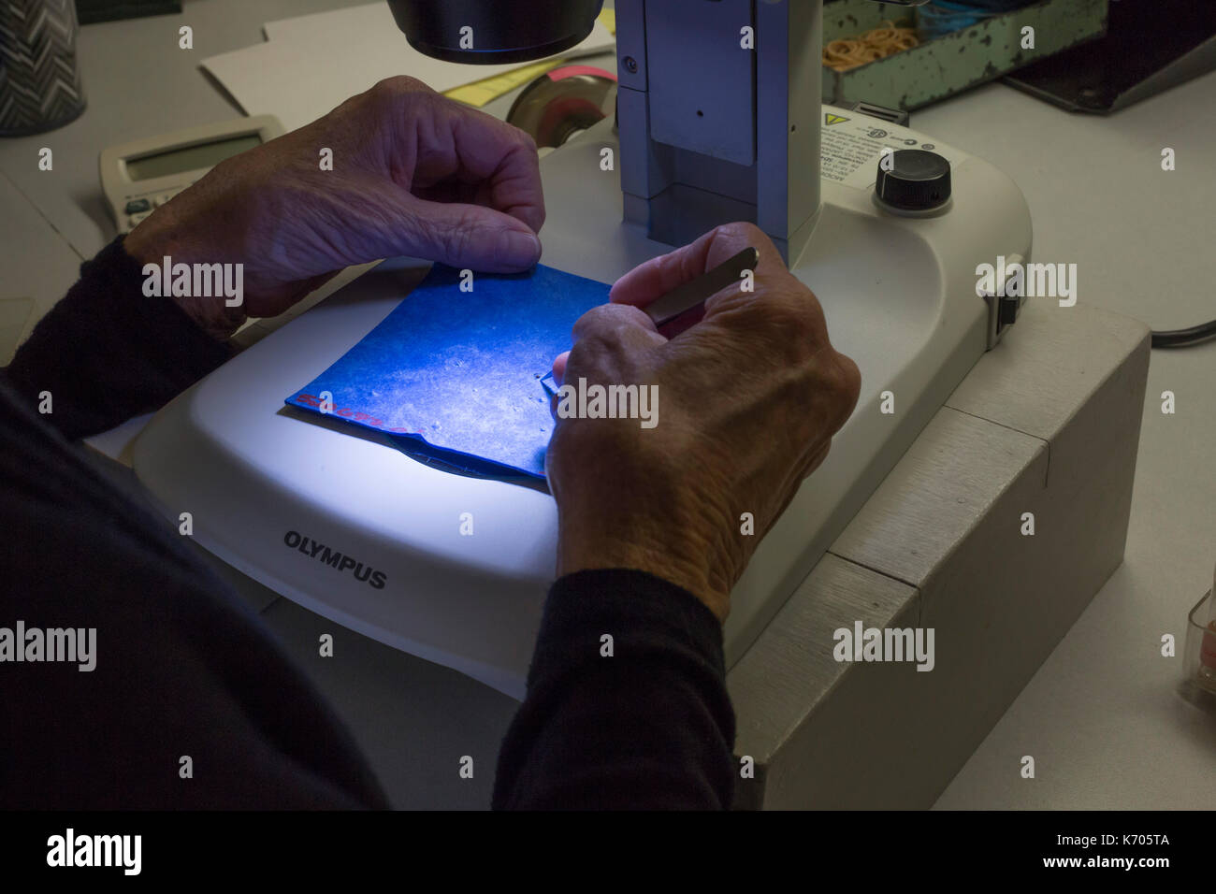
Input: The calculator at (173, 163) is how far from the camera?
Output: around 1.127 meters
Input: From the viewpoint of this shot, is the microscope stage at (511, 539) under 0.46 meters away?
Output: no
